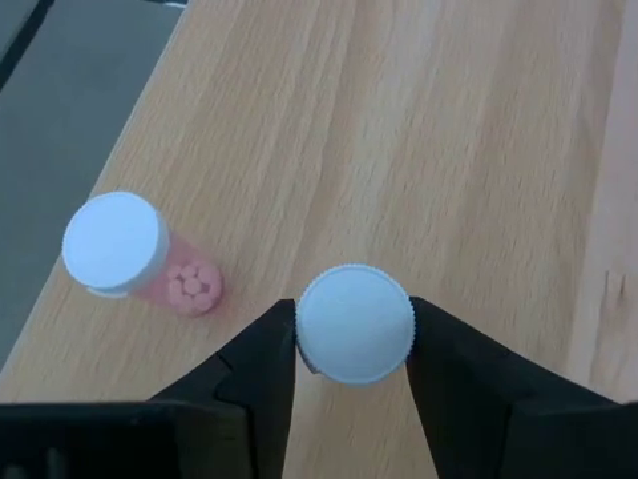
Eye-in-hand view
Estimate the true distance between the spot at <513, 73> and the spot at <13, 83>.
1.709 meters

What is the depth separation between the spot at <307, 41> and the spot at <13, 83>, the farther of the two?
1.213 meters

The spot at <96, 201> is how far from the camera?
0.109 meters

